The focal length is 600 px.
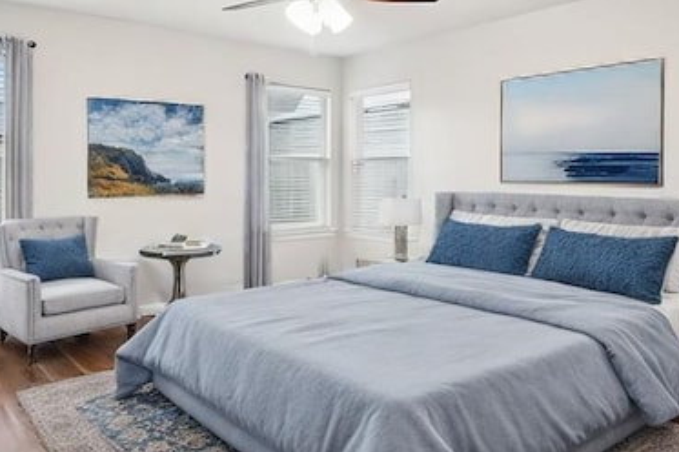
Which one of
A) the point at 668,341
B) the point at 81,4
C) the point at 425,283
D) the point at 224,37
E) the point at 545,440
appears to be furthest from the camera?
the point at 224,37

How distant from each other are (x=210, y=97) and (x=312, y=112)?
1266mm

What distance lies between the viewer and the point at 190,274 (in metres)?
5.73

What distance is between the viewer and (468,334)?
108 inches

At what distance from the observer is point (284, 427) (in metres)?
2.33

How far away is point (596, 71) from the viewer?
4.25 m

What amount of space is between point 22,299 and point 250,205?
2.29 meters

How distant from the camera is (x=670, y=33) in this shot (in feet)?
12.6

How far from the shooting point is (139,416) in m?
3.26

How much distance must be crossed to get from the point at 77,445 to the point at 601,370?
240 centimetres

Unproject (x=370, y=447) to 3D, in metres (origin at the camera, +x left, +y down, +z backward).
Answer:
(-0.10, 0.69, -1.94)

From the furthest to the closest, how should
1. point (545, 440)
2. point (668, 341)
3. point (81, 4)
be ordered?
point (81, 4)
point (668, 341)
point (545, 440)

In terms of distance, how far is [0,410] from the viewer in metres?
3.40

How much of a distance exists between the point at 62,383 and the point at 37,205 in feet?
5.69

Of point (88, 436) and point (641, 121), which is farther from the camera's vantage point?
point (641, 121)

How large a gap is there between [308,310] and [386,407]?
1218mm

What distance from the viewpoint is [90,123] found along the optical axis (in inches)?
200

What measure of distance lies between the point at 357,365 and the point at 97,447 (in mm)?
1402

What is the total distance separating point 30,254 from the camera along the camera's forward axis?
14.8ft

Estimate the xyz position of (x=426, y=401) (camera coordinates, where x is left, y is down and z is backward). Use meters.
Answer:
(-0.29, 0.58, -2.03)

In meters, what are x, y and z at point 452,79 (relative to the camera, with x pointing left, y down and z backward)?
(-1.04, -1.34, -5.36)

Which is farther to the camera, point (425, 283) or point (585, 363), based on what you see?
point (425, 283)

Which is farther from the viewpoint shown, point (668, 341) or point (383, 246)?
point (383, 246)
